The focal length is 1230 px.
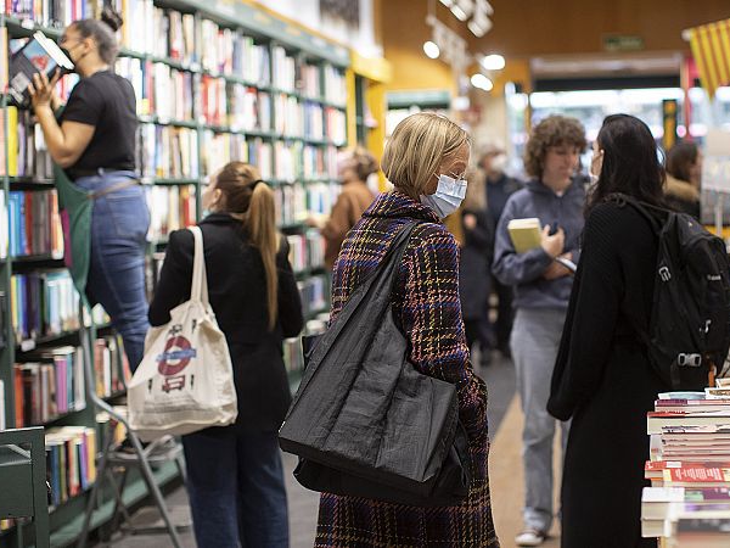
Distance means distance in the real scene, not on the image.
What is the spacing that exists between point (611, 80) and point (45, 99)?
54.8 feet

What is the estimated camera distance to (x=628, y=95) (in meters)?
20.5

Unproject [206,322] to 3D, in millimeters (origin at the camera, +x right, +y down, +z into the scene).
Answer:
(-525, 159, 4074)

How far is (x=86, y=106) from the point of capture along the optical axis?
4875 mm

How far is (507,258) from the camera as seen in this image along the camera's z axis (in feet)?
16.4

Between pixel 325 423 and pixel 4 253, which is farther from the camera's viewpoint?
pixel 4 253

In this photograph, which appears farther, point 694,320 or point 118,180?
point 118,180

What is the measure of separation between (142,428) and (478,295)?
6.40 m

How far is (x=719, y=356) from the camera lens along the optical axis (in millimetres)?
3470

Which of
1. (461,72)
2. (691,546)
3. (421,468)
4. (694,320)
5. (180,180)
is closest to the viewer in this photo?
(691,546)

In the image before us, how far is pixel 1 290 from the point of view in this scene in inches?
190

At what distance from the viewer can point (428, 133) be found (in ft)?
9.31

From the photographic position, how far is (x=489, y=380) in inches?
389

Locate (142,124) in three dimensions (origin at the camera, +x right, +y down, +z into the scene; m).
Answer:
(-1.12, -0.75, 6.20)

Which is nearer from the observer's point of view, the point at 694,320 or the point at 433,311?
the point at 433,311

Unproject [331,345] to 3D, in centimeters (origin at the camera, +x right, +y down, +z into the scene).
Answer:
(-7, 16, 269)

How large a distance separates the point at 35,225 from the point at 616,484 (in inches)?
108

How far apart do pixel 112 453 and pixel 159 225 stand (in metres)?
1.72

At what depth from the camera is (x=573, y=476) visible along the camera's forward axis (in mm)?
3614

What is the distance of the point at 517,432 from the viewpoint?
7711 mm

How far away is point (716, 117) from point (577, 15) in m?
3.53

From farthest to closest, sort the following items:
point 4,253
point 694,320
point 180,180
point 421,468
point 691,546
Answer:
point 180,180 > point 4,253 > point 694,320 > point 421,468 > point 691,546

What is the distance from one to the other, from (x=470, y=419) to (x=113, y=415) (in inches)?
102
